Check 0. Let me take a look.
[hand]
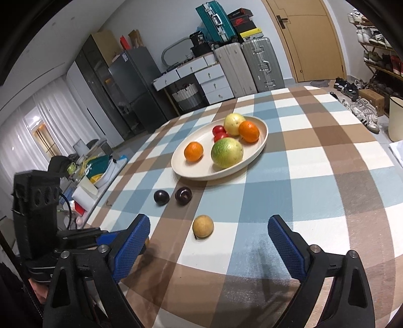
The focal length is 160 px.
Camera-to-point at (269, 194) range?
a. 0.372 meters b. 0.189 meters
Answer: b
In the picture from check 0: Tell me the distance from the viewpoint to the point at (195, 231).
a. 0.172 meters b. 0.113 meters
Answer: a
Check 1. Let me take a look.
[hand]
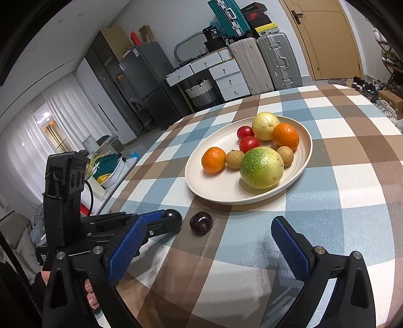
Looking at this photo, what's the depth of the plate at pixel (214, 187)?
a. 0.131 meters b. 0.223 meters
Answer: b
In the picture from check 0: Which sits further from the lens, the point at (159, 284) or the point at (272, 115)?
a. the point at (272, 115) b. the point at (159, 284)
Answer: a
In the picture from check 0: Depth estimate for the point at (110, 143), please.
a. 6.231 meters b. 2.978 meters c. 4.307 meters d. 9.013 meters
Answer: b
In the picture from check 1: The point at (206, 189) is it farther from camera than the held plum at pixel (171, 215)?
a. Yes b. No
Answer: a
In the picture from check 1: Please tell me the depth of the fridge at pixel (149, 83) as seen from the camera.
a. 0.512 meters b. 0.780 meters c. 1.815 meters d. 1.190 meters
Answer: c
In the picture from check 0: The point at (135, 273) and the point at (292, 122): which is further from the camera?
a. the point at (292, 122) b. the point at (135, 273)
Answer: a
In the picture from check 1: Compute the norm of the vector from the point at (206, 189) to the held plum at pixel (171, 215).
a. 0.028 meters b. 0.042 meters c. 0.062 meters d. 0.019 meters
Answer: c
